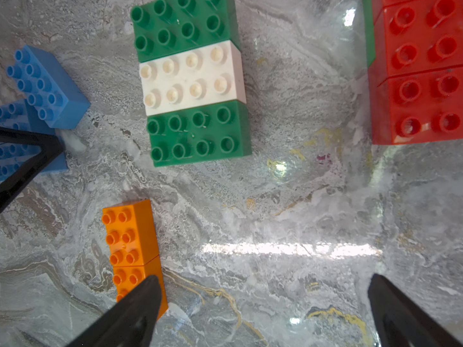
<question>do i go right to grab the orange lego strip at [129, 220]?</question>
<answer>No</answer>
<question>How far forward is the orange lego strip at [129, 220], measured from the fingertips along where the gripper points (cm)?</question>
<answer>About 7.5 centimetres</answer>
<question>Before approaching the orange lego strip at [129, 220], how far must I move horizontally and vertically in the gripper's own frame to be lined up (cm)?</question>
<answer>Left 11.0 centimetres, then down 2.8 centimetres</answer>
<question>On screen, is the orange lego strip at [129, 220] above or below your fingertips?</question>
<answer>Above</answer>
